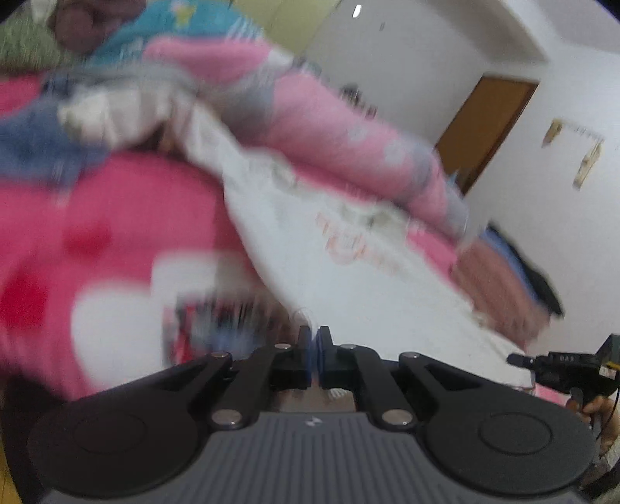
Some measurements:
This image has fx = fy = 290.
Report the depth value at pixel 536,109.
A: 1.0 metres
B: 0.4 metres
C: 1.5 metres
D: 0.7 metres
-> C
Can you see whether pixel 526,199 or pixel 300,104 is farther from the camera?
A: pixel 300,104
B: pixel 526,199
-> B
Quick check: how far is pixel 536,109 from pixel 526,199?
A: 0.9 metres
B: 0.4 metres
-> A
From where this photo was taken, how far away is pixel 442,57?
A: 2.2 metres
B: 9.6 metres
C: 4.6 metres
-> A
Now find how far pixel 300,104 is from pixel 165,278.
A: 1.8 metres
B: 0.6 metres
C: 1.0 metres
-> B
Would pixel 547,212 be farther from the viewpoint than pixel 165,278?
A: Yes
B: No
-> A
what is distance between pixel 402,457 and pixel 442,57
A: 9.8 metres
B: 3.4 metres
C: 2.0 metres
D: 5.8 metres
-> B
